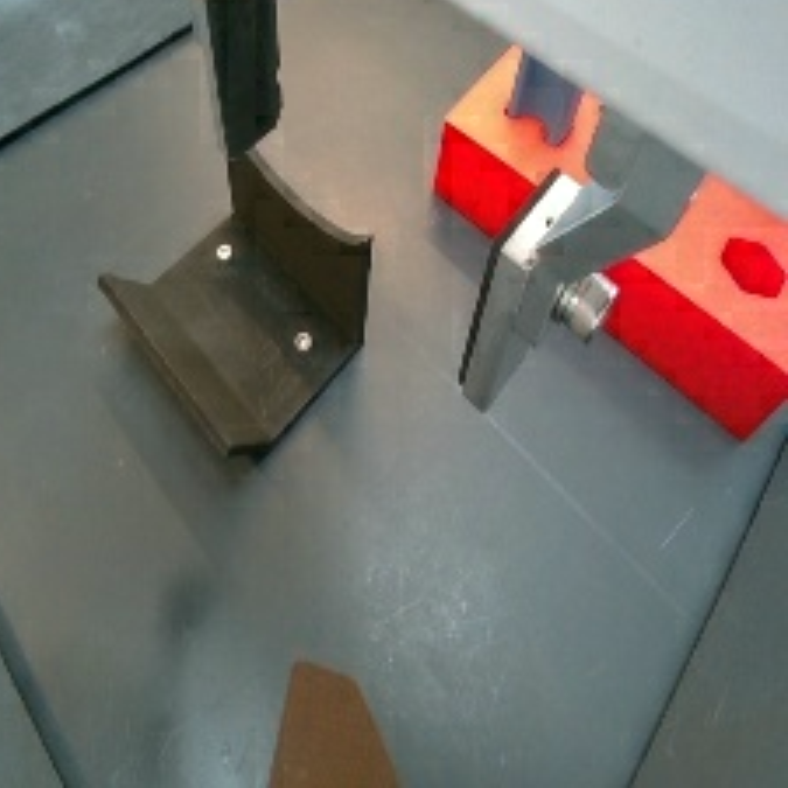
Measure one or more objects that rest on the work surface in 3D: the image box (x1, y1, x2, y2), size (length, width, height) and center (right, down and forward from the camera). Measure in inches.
- black plastic bracket: [98, 154, 371, 455]; [4.7, 4.1, 2.4]; [-3.7, -1.9, 12.1] in

